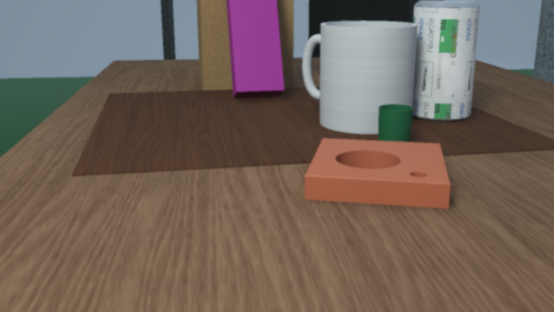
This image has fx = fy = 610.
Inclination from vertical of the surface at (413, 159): 90 deg
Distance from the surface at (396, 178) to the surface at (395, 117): 15 cm
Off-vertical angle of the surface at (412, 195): 0 deg
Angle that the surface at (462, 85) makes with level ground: 90 deg
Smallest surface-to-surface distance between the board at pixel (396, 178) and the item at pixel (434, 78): 15 cm
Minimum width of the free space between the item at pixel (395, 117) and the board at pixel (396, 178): 5 cm
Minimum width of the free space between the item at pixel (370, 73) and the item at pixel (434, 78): 1 cm
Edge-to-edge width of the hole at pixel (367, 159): 5 cm
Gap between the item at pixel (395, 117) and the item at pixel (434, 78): 8 cm
